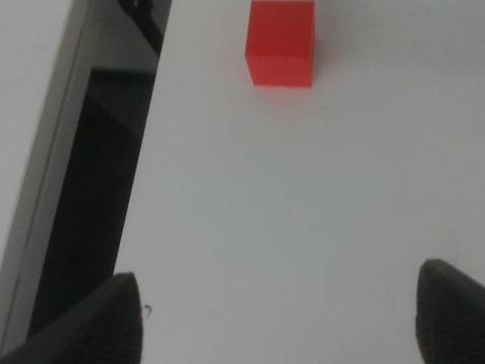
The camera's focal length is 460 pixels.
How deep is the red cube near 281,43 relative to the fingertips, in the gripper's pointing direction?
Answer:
10.1 inches
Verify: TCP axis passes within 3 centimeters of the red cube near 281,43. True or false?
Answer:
false
